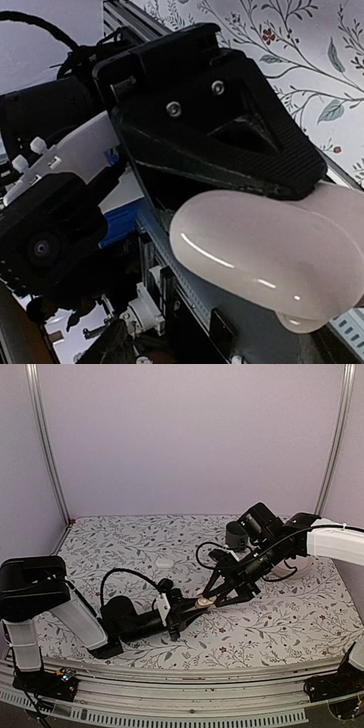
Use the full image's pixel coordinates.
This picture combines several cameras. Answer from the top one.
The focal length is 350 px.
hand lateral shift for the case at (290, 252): right by 1.5 centimeters
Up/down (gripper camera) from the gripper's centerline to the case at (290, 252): up
